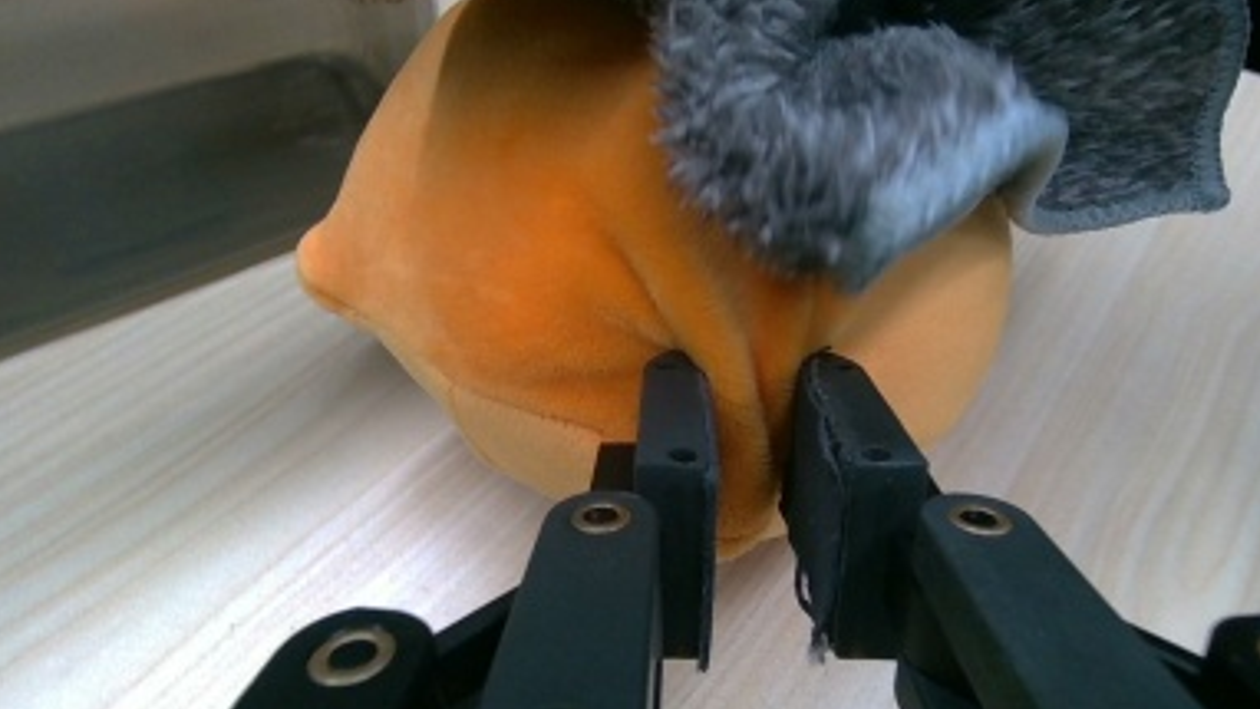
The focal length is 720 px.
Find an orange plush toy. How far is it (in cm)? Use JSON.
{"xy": [539, 258], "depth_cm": 10.9}
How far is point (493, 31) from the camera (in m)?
0.108
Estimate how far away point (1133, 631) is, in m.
0.055
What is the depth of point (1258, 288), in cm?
24.1
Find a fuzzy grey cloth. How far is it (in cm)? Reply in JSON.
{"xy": [816, 120], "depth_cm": 8.9}
